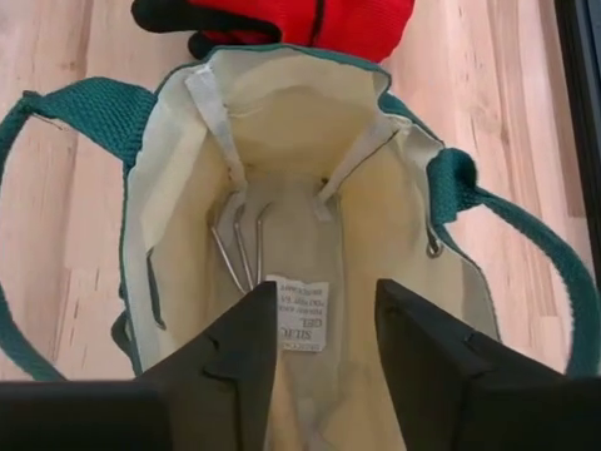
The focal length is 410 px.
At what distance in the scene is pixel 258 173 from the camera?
26.6cm

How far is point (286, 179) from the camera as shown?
27.5 cm

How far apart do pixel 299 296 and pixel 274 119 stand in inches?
4.72

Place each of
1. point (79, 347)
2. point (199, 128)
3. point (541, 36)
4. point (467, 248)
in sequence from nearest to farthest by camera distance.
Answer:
point (199, 128) < point (79, 347) < point (467, 248) < point (541, 36)

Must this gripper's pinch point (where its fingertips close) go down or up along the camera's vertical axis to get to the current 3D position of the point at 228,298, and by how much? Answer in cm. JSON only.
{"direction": "down", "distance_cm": 2.8}

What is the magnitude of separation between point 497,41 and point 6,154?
0.368 m

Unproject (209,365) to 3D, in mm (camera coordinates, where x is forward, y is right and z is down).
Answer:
(60, -14, 21)

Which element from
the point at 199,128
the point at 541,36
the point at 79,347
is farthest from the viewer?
the point at 541,36

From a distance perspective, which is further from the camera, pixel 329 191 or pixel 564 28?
pixel 564 28

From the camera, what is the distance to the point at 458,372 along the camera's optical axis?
6.4cm

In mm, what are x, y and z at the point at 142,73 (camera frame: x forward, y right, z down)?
(282, -112, -107)

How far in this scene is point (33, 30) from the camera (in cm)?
27.4

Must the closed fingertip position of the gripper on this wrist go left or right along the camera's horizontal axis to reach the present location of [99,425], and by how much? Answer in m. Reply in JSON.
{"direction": "left", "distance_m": 0.025}

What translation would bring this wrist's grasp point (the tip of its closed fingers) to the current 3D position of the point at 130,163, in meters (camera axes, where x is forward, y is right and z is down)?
(0.016, -0.061, -0.039)

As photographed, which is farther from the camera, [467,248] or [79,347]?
[467,248]

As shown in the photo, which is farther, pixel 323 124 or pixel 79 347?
pixel 79 347

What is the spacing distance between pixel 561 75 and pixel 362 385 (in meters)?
0.312

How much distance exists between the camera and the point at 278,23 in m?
0.254

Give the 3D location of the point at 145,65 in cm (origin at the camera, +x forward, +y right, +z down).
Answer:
(28.4, -11.0, -11.3)

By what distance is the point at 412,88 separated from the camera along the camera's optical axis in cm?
32.2

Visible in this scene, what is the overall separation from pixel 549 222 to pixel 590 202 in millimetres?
41

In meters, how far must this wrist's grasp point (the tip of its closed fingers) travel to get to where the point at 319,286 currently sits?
0.161

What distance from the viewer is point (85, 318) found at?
0.803 feet

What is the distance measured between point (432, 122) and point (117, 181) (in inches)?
9.33

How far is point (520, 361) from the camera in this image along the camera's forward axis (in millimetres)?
65

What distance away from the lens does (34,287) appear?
0.242m

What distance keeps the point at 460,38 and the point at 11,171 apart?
1.157 ft
